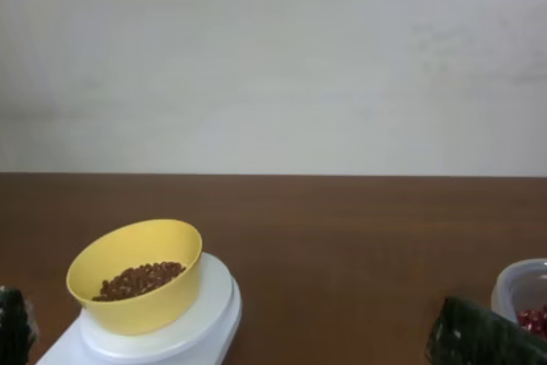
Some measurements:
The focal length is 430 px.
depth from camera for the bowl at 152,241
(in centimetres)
Approximately 43.0cm.
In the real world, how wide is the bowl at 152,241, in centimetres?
Approximately 10.9cm.
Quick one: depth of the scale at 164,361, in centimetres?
Approximately 34.0cm.
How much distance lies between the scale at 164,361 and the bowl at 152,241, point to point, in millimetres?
Approximately 122mm.
